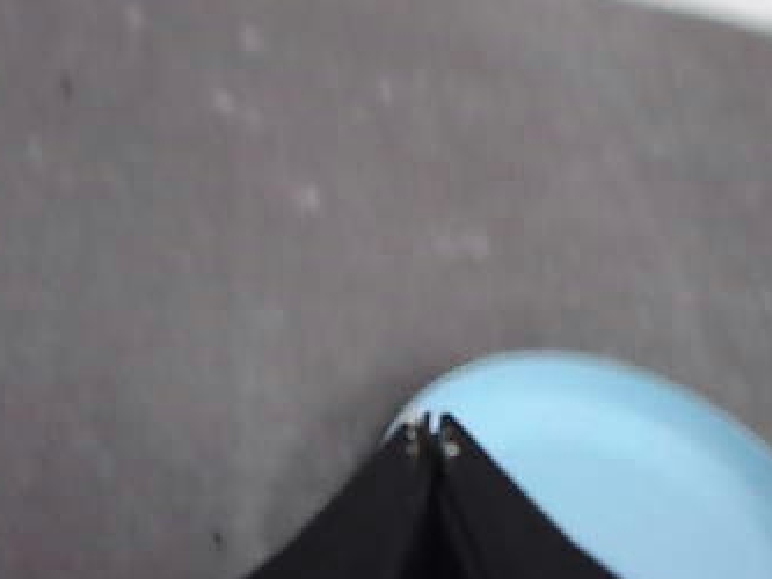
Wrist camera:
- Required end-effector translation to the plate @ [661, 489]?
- 0.094 m to the right, 0.174 m down, 0.249 m forward.
